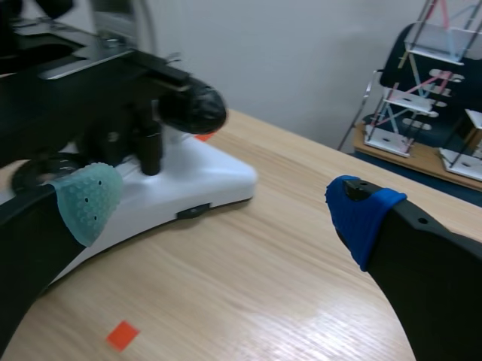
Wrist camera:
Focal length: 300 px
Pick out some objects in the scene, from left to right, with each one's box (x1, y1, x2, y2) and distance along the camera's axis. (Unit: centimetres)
- white microscope: [0, 0, 257, 281]; 16.7 cm
- orange square sticker: [106, 321, 140, 352]; 25.0 cm

